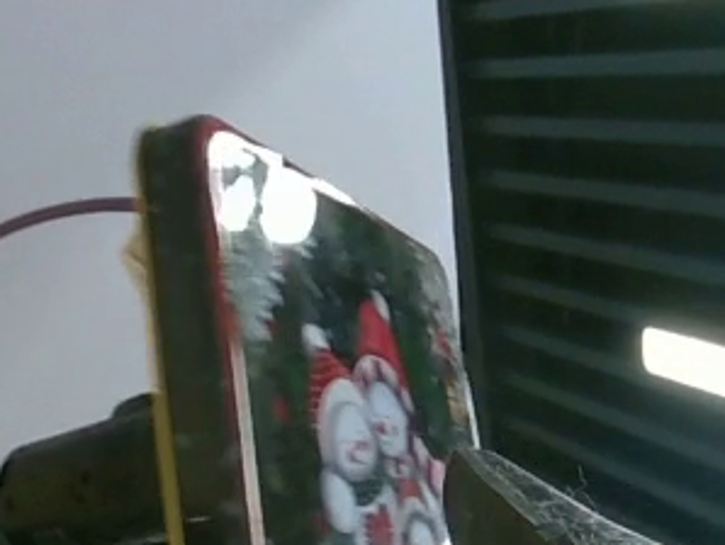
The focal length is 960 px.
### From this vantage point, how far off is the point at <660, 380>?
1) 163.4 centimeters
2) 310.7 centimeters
2) 310.7 centimeters

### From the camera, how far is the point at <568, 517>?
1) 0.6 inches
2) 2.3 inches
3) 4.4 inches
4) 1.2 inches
3) 4.4 inches

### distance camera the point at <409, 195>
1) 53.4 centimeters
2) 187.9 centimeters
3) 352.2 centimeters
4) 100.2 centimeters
4) 100.2 centimeters

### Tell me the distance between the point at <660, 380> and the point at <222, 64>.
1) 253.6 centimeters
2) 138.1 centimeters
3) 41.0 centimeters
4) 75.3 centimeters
1) 253.6 centimeters

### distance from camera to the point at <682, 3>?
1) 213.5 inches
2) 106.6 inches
2) 106.6 inches

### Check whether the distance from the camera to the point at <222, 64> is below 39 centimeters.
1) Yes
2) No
2) No

